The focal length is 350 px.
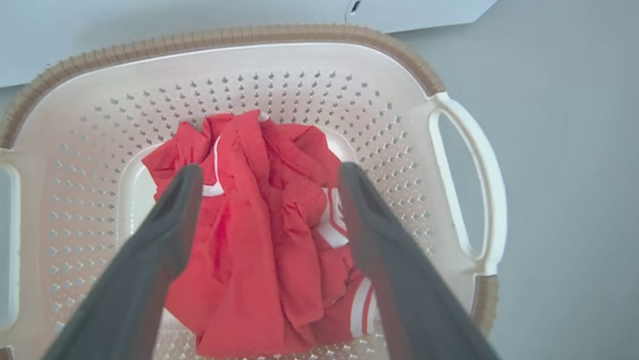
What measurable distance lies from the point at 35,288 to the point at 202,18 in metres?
0.238

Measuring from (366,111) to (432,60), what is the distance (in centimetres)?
16.6

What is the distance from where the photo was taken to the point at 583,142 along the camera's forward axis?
0.430 meters

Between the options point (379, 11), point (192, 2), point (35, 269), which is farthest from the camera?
point (379, 11)

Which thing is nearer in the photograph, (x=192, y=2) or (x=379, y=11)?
(x=192, y=2)

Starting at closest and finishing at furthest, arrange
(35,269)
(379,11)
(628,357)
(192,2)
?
(35,269) → (192,2) → (379,11) → (628,357)

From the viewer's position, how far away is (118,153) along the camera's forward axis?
31.0 cm

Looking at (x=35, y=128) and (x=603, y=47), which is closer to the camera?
(x=35, y=128)

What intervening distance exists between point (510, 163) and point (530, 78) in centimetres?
11.5

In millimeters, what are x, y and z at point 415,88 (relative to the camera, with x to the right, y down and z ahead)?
(69, -67, 259)

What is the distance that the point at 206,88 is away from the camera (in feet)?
0.930

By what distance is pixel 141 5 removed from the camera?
9.77 inches

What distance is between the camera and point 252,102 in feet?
1.025

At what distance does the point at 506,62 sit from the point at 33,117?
1.598 feet

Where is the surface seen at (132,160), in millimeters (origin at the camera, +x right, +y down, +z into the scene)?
(-193, -20, 336)

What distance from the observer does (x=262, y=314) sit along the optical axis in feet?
0.726

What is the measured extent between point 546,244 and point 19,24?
1.784ft

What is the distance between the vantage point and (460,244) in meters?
0.244

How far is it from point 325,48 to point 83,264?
255 millimetres

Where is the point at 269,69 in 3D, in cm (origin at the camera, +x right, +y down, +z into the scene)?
(-4.1, -8.9, 27.1)

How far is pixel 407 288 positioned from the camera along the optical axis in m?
0.066

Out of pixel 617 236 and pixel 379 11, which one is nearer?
pixel 379 11

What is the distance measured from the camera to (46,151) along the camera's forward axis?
22.2cm
